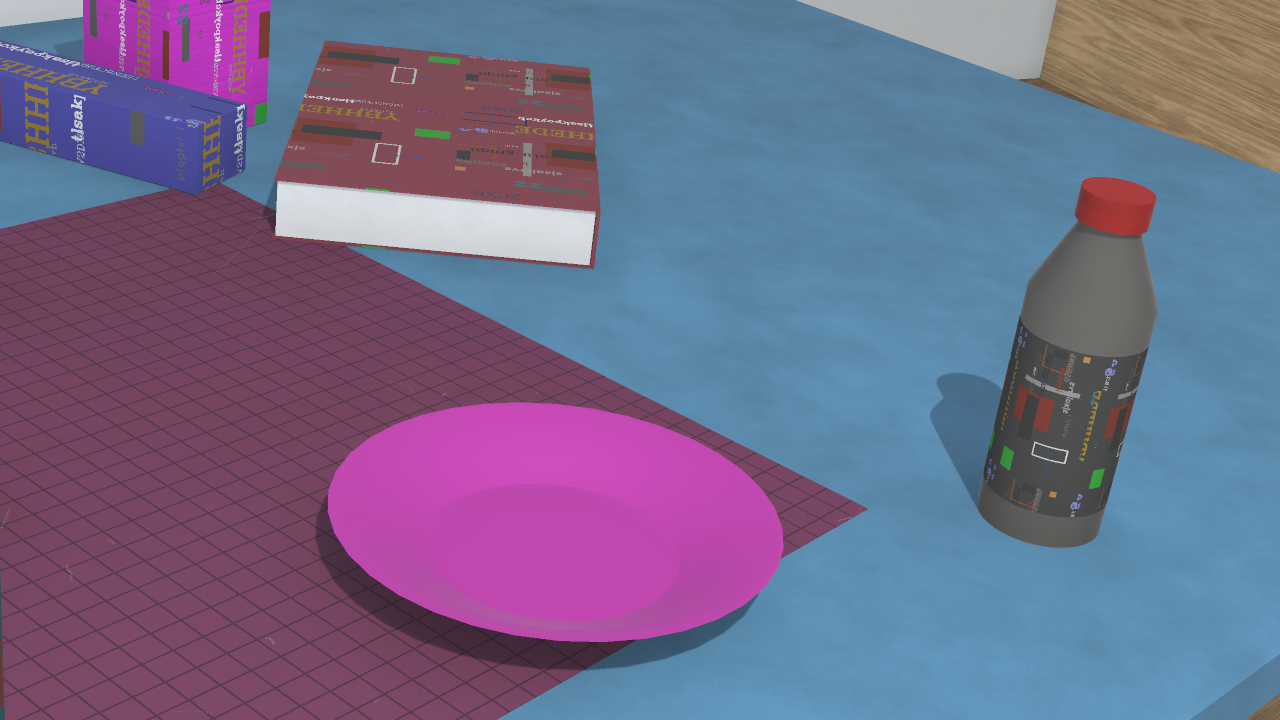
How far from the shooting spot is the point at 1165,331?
3.332ft

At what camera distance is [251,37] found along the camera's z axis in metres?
1.101

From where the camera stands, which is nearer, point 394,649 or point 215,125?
point 394,649

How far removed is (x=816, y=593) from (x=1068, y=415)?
12.9 cm

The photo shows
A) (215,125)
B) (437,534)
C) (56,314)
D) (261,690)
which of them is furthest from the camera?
(215,125)

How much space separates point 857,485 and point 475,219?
10.92 inches

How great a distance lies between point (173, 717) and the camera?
61.6 cm

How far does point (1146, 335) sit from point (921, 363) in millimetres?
195

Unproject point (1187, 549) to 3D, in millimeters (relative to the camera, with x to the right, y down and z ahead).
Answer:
(235, 81, 802)

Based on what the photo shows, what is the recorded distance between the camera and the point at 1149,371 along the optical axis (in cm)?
96.5

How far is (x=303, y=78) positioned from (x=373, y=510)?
56.7cm

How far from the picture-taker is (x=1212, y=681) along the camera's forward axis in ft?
2.337

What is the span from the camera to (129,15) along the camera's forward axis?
3.479ft

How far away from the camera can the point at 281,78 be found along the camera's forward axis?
1.215 meters

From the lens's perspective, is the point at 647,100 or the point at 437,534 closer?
the point at 437,534

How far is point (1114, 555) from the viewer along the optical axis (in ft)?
2.590

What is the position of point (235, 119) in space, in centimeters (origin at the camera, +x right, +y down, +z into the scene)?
(-22.5, -13.4, 103.6)

